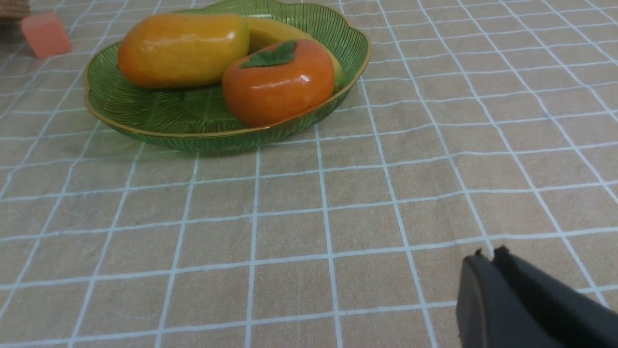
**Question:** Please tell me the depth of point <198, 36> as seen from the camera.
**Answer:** 37.5 centimetres from the camera.

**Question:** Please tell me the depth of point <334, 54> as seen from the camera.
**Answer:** 41.0 centimetres from the camera.

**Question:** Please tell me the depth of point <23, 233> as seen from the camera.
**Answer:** 30.1 centimetres from the camera.

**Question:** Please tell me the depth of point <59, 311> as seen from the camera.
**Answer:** 25.4 centimetres from the camera.

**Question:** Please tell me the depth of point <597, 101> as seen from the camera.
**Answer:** 37.6 centimetres from the camera.

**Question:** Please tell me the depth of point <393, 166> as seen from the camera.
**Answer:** 33.0 centimetres from the camera.

